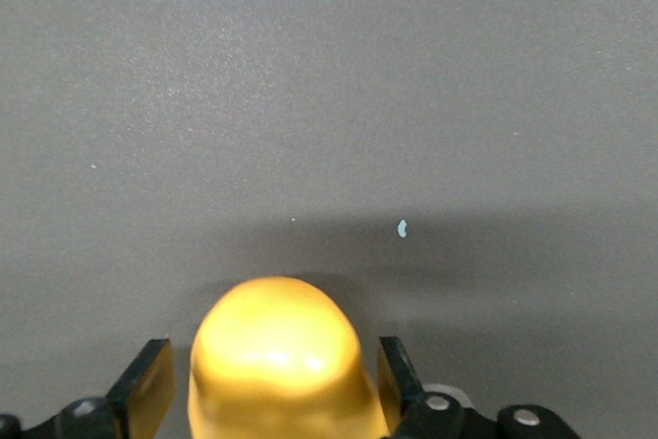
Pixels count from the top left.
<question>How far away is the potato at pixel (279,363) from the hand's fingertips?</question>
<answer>The fingertips are 43 millimeters from the potato at pixel (279,363).</answer>
